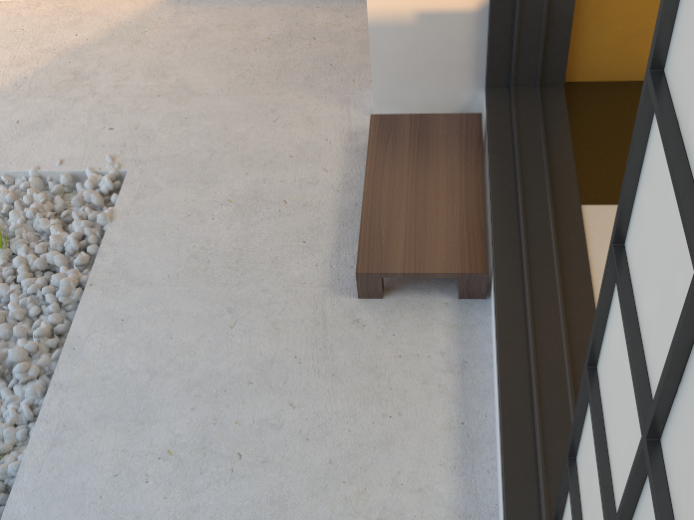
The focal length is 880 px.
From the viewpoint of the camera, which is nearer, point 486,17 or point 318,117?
point 486,17

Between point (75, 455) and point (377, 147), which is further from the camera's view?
point (377, 147)

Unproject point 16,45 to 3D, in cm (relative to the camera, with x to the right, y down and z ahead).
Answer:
(-125, -81, 349)

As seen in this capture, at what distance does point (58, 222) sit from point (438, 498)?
1.49 meters

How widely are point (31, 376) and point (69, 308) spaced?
10.1 inches

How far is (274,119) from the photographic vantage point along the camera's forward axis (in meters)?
3.03

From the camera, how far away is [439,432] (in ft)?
6.83

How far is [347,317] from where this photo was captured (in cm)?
237

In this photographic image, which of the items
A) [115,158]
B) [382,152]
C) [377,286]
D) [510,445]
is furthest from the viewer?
[115,158]

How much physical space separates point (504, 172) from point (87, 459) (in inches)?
53.8

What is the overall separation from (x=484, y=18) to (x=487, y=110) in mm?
266

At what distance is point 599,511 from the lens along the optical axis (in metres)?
1.28

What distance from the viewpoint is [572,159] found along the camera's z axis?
2549 millimetres

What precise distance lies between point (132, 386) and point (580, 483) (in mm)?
1243

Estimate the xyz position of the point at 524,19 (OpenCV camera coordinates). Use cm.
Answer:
(52, -70, 265)

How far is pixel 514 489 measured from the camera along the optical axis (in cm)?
180

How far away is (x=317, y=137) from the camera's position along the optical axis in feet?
9.65

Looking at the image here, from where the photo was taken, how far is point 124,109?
314 cm

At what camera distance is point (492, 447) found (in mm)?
2039

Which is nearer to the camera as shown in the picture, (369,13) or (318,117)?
(369,13)

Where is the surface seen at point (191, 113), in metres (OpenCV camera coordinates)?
(-0.53, -0.50, 3.09)

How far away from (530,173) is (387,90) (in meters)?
0.64

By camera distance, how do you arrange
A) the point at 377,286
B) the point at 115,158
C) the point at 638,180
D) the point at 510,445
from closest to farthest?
1. the point at 638,180
2. the point at 510,445
3. the point at 377,286
4. the point at 115,158
